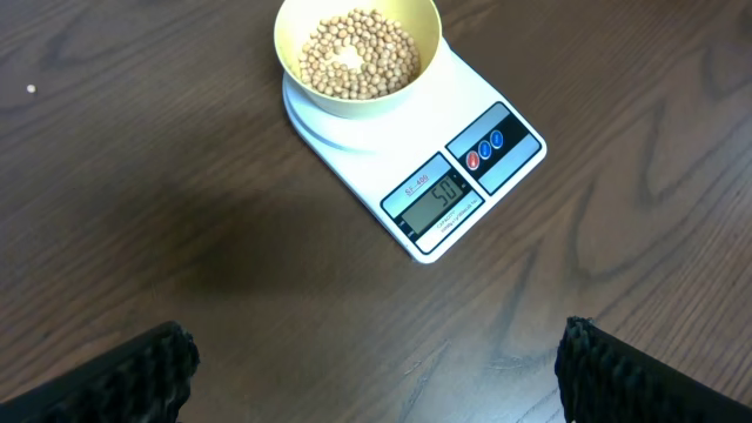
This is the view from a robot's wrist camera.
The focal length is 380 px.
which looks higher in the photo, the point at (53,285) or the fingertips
the point at (53,285)

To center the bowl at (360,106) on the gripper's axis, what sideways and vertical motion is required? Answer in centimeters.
left: 1.3, then up: 2.2

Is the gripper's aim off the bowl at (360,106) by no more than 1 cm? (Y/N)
N

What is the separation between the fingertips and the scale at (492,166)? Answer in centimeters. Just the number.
24.8

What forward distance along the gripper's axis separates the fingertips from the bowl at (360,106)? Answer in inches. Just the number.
7.8

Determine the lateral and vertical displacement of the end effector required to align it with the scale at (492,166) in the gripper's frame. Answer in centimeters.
right: 9.4, then down: 3.2

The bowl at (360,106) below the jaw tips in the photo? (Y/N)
N

